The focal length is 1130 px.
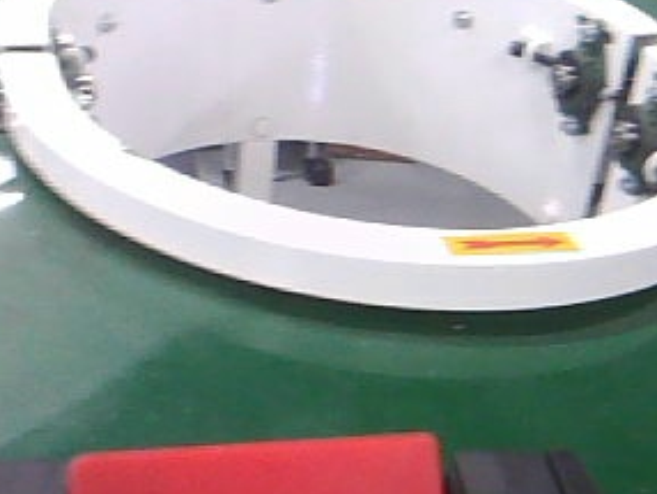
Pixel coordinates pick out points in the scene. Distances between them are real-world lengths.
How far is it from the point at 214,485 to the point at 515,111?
1.070 meters

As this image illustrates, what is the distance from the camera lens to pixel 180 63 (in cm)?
116.9

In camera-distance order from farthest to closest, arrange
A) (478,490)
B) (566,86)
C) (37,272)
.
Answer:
(566,86)
(37,272)
(478,490)

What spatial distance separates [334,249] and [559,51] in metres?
0.509

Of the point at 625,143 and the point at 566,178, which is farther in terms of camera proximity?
the point at 566,178

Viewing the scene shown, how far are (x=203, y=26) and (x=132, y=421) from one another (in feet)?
2.239

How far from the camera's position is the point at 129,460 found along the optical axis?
0.111 m

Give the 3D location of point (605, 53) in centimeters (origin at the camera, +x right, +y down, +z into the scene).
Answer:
(24.8, -17.3, 103.7)

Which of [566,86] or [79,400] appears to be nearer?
[79,400]

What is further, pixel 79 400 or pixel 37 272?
pixel 37 272

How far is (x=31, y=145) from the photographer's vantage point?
2.456ft

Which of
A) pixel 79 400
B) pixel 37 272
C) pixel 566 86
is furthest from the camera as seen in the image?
pixel 566 86

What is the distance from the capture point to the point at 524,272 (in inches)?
26.05

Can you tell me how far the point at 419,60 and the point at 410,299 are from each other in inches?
23.81

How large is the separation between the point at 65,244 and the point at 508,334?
10.81 inches

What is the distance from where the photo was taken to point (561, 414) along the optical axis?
60.8 cm

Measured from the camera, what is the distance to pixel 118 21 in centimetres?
107.9

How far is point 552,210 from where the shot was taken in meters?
1.139

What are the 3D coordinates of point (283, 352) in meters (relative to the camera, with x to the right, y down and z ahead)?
(-0.025, 0.059, 0.627)

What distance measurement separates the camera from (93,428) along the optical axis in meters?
0.557

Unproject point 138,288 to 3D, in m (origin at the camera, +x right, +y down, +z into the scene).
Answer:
(-0.112, 0.025, 0.664)

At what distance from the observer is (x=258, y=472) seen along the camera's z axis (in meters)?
0.111

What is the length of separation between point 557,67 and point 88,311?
58.6cm
